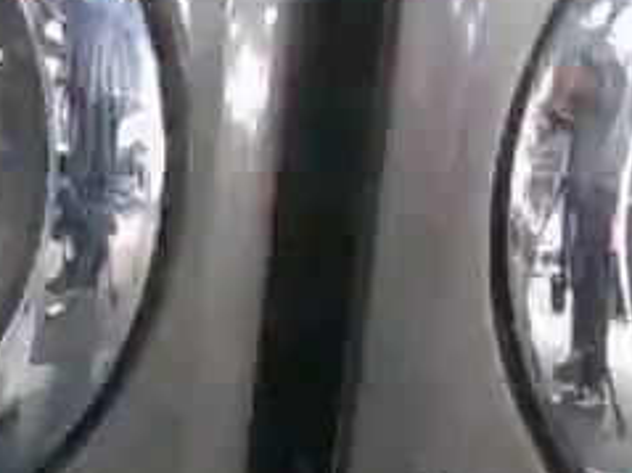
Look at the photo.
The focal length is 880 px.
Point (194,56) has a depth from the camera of 56.2 centimetres.
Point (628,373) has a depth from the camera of 59.5 centimetres.
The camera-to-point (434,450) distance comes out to 59.6 centimetres.
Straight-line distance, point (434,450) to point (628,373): 13.6 centimetres.
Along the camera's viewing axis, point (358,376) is 60.2 centimetres out.
